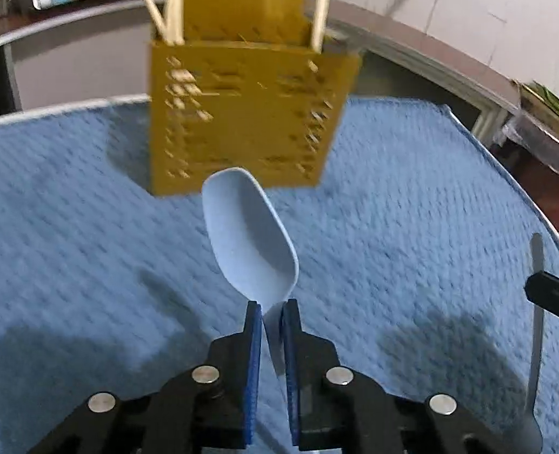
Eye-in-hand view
Estimate depth: the pale blue spoon @ (250, 236).
137 mm
Along the viewing direction, how far away is the yellow holder @ (245, 123)?
239 mm
Quick check: how far is the point at (458, 90) from the pale blue spoon @ (250, 236)?
975 mm
Would you say the point at (458, 90) or the point at (414, 377) is farther from the camera?
the point at (458, 90)
Work out which of the point at (73, 201) and the point at (355, 409) is closer to the camera.
the point at (355, 409)
